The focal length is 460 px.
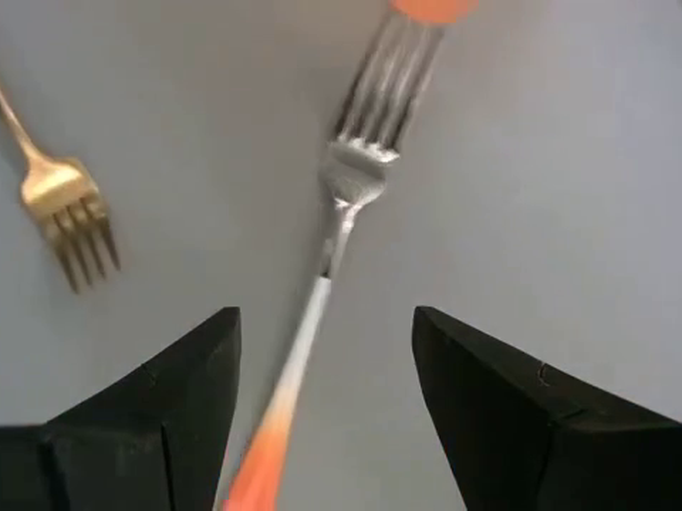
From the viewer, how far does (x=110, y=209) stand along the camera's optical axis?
162 mm

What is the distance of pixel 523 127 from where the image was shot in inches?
7.62

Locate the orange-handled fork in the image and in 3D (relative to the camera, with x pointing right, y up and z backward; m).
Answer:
(331, 243), at (-0.004, 0.005, -0.178)

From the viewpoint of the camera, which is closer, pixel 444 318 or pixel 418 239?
pixel 444 318

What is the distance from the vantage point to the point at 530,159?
0.19 m

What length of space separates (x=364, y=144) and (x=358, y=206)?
2.4 centimetres

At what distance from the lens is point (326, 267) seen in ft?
0.58

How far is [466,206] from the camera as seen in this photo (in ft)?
0.62

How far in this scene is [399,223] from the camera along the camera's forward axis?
18.3 cm

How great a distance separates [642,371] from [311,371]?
0.14 meters

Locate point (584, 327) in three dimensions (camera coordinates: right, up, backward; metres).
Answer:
(0.098, -0.029, -0.197)

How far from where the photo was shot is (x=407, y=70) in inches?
7.28

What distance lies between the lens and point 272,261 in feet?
0.57

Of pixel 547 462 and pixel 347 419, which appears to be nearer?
pixel 547 462

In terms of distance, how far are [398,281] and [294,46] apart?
100 mm

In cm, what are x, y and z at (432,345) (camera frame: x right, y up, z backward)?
(1.9, -1.9, -9.9)

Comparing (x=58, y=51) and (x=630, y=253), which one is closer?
(x=58, y=51)

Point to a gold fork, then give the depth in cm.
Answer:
(56, 185), 15.7 cm

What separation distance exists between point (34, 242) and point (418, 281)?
14.4cm
